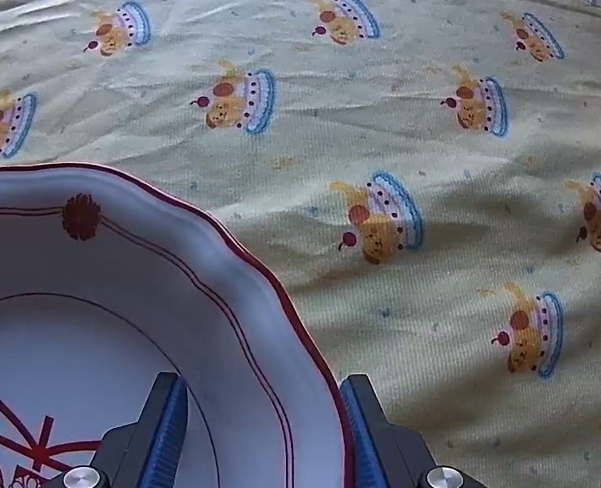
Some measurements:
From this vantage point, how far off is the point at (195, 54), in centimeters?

21.8 centimeters

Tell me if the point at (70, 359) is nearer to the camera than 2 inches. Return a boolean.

false

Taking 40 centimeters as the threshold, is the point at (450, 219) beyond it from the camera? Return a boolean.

false

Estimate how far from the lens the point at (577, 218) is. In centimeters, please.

20.2 centimeters

